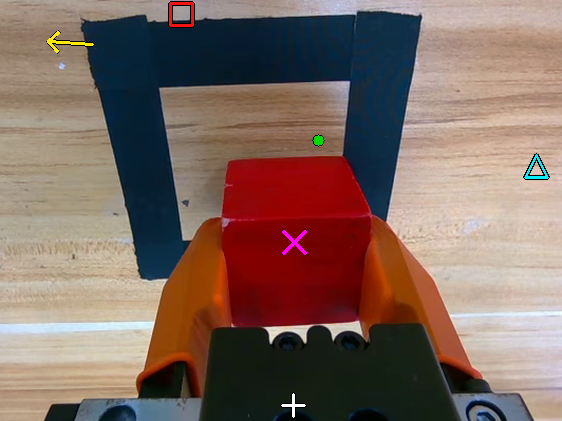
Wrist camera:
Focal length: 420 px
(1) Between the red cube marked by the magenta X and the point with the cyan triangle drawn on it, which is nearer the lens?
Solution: the red cube marked by the magenta X
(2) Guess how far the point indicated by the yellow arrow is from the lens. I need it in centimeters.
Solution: approximately 12.4 centimetres
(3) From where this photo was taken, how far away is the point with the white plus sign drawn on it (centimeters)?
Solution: approximately 6.6 centimetres
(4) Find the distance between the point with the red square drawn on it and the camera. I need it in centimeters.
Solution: approximately 12.2 centimetres
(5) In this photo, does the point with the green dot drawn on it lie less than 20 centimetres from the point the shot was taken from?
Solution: yes
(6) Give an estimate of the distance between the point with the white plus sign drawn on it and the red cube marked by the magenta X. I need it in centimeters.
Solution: approximately 5.1 centimetres
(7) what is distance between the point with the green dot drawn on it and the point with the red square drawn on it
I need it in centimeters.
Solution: approximately 6.0 centimetres
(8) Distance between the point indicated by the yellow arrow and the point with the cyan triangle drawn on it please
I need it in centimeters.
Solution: approximately 17.3 centimetres
